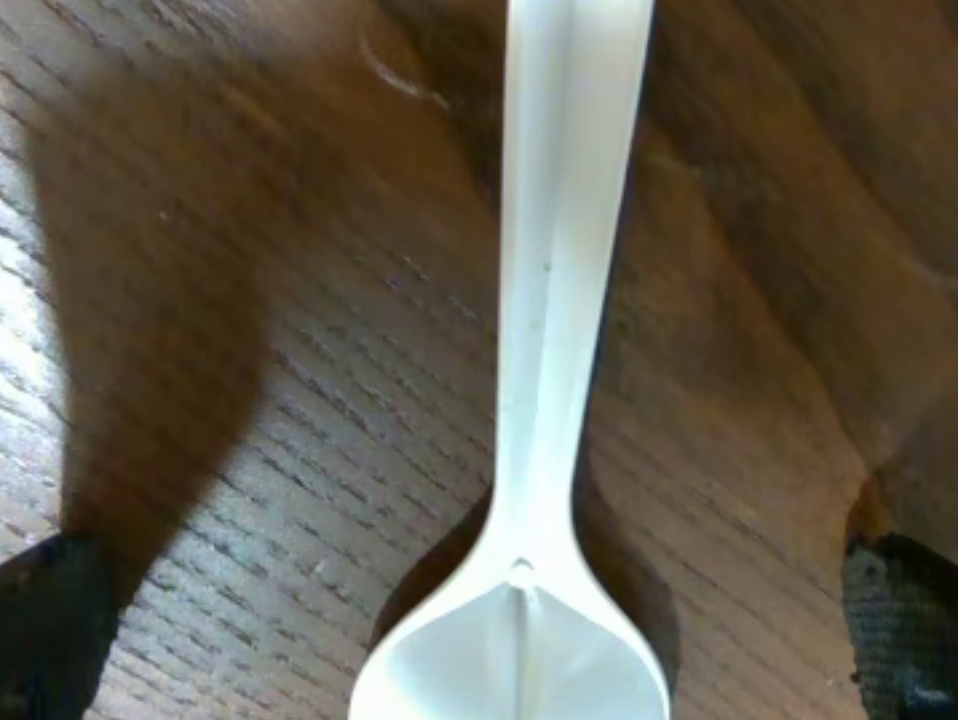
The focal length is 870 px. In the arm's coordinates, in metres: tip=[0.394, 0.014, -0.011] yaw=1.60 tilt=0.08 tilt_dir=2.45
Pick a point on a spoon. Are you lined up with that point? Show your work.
Spoon: at (512, 670)
Where the gripper would land: (460, 581)
Error right in the image ≈ 0.007 m
Error up in the image ≈ -0.011 m
Image right, in the arm's axes = (cos(yaw), sin(yaw)) = (cos(1.60), sin(1.60)) = (-0.029, 1.000)
Image up, in the arm's axes = (-sin(yaw), cos(yaw)) = (-1.000, -0.029)
Move = error right × image right + error up × image up = 0.007 × (-0.029, 1.000) + (-0.011) × (-1.000, -0.029) = (0.011, 0.007) m
Target = tip + move = (0.394, 0.014) + (0.011, 0.007) = (0.405, 0.021) m
Length of the move = √(0.011² + 0.007²) = 0.013 m
Lined up (within 0.02 m)? 0.013 < 0.02, so yes
